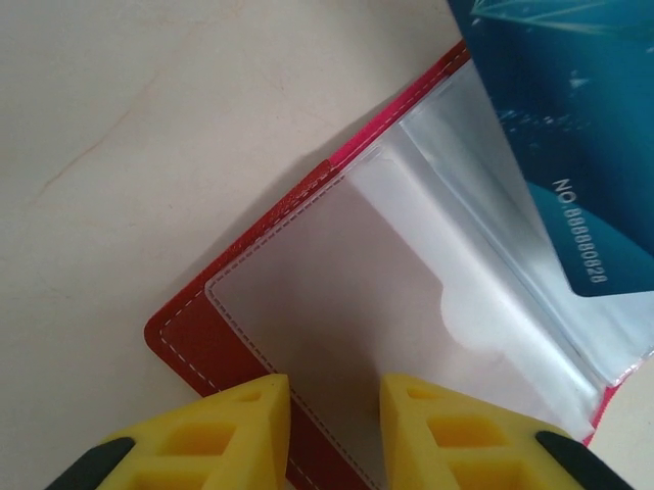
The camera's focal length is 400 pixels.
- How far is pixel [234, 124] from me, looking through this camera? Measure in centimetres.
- Roughly 9.6 centimetres.
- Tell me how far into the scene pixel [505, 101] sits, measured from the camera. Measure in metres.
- Around 0.080 metres.
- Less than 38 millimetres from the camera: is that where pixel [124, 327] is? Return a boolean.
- False
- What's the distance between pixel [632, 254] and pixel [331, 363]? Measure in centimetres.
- The distance is about 7.0 centimetres.
